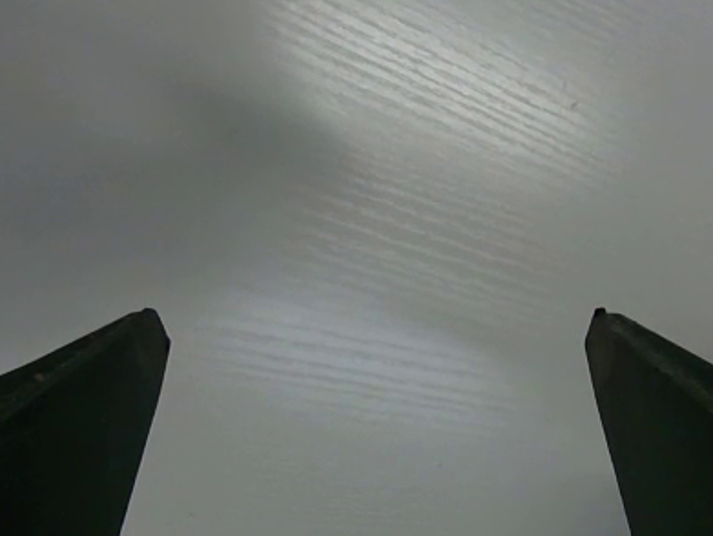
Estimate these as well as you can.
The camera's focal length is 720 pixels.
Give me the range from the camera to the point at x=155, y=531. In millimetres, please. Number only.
247
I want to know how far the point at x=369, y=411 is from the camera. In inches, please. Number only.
9.9
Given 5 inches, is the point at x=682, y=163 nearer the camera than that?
No.
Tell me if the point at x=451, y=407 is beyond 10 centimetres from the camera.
Yes.
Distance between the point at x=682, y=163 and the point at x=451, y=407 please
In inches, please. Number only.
4.8
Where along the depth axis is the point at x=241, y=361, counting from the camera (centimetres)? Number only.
23.1
